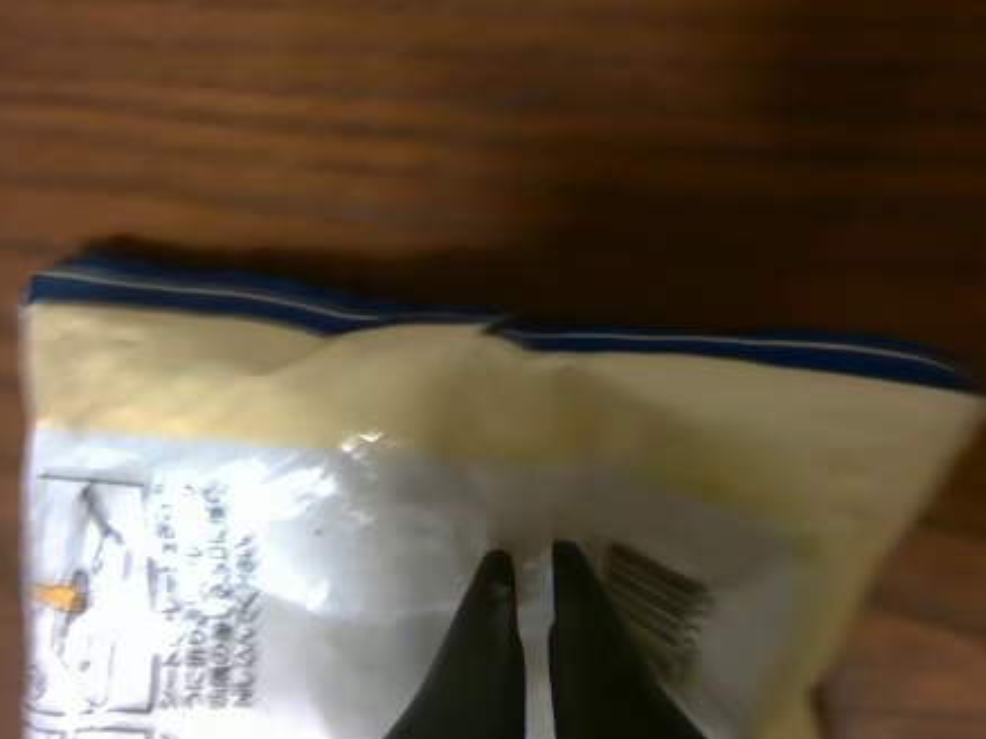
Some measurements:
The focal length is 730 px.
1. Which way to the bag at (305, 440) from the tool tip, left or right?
Left
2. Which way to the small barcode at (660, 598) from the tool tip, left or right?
Right
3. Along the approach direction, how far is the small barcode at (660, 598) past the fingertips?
1.2 centimeters
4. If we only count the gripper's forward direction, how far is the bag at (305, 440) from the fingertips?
1.7 centimeters
